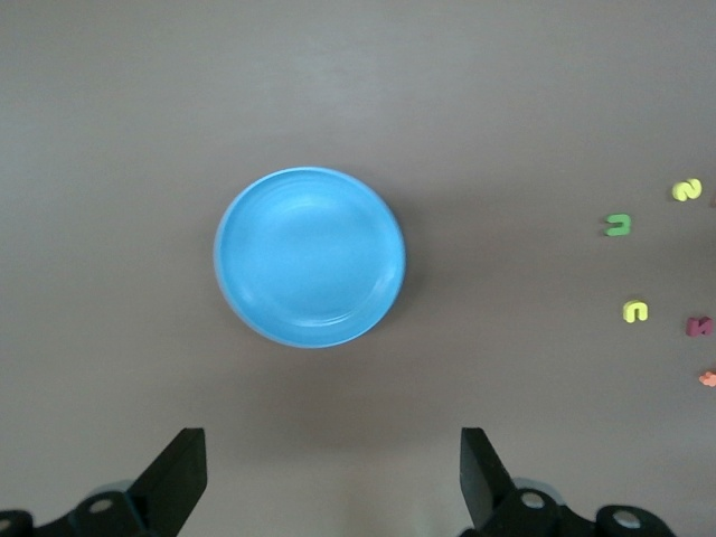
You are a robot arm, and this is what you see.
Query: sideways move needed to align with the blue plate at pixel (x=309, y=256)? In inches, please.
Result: Left by 1.9 inches.
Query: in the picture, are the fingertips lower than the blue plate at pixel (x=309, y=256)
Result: Yes.
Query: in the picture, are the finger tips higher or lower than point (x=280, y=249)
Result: Lower.
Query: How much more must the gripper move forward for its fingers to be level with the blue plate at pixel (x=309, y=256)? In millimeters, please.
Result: 315 millimeters.
